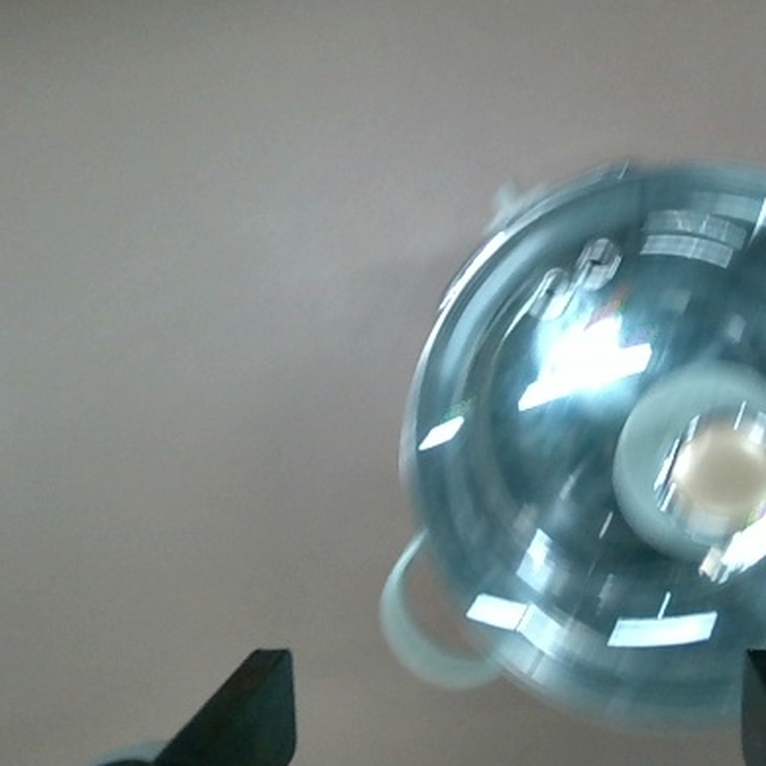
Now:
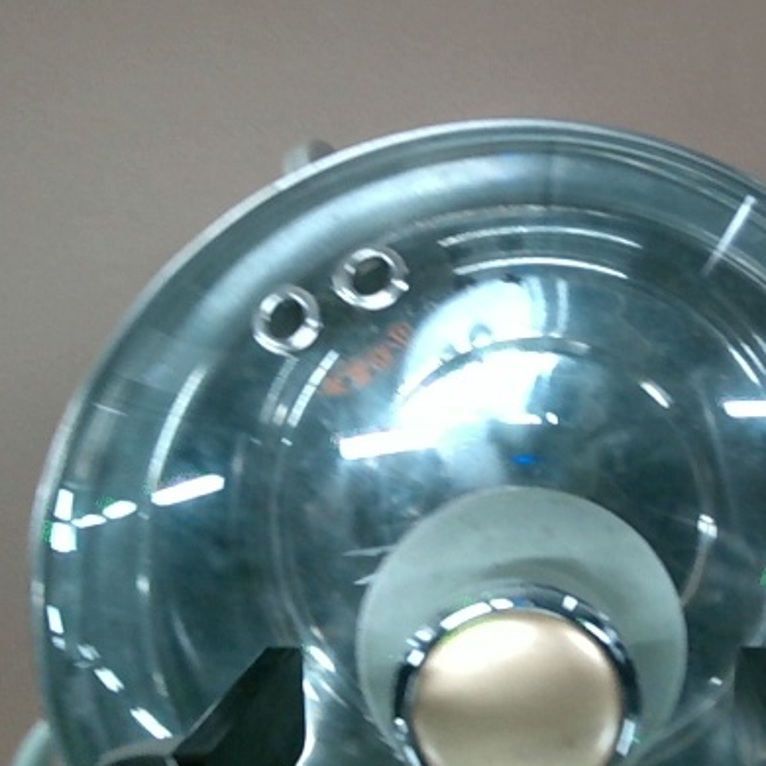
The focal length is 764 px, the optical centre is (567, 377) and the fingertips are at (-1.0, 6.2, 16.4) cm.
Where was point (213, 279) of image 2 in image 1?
[493, 272]
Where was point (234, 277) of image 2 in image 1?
[506, 269]
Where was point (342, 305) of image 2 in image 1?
[588, 276]
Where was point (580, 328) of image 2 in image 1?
[703, 280]
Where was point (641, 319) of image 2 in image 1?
[736, 269]
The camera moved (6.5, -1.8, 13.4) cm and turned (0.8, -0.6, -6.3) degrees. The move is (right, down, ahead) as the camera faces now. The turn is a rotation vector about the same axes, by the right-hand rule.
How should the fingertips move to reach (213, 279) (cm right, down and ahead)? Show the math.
Match in image 1: (493, 272)
Lens distortion: small
Without the rotation = (493, 272) rotated by (-0.8, 0.6, 6.3) degrees = (513, 276)
Shift in x = 513 - 213 = 300 px
Pixels from centre = 513 - 567 = -54 px
Depth = (focal length * move right - pixels from centre * move ahead) / shift = (764 * 6.5 - (-54) * 13.4) / 300 = (4966 - (-723.6)) / 300 = 5689.6 / 300 = 19.0 cm
Right of the camera = (x - centre x) * depth / focal length = (213 - 567) * 19.0 / 764 = -8.8 cm
Down from the camera = (y - centre y) * depth / focal length = (279 - 377) * 19.0 / 764 = -2.4 cm
From the fingertips = (right, down, depth) - fingertips = (-8.8, -2.4, 19.0) - (-1.0, 6.2, 16.4) = (-7.8, -8.6, 2.6) cm
Would the fingertips close on that exact spot? no
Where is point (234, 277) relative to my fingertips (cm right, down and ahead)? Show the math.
Match in image 1: (506, 269)
Lens distortion: small
Without the rotation = (506, 269) rotated by (-0.8, 0.6, 6.3) degrees = (526, 274)
Shift in x = 526 - 234 = 292 px
Pixels from centre = 526 - 567 = -41 px
Depth = (focal length * move right - pixels from centre * move ahead) / shift = (764 * 6.5 - (-41) * 13.4) / 292 = (4966 - (-549.4)) / 292 = 5515.4 / 292 = 18.9 cm
Right of the camera = (x - centre x) * depth / focal length = (234 - 567) * 18.9 / 764 = -8.2 cm
Down from the camera = (y - centre y) * depth / focal length = (277 - 377) * 18.9 / 764 = -2.5 cm
From the fingertips = (right, down, depth) - fingertips = (-8.2, -2.5, 18.9) - (-1.0, 6.2, 16.4) = (-7.2, -8.7, 2.5) cm
Would the fingertips close on that exact spot? no
